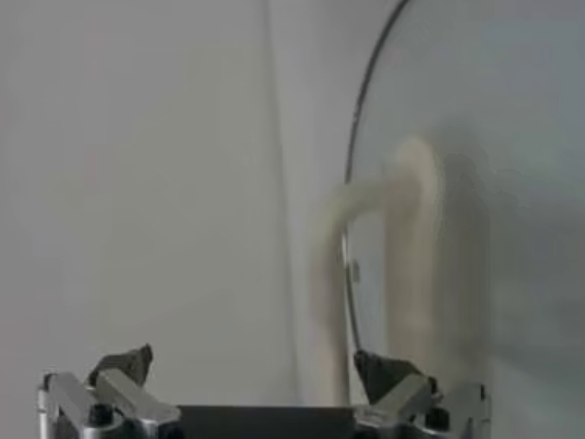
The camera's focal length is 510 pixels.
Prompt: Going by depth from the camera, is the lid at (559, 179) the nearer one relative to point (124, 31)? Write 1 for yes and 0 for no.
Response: 1

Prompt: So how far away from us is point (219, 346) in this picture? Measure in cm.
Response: 55.0 cm

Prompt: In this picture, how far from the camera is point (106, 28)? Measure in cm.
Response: 50.1 cm

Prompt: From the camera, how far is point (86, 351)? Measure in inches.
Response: 20.6 in

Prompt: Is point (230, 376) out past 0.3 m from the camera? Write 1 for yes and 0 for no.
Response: 1

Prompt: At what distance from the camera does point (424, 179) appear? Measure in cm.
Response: 21.7 cm

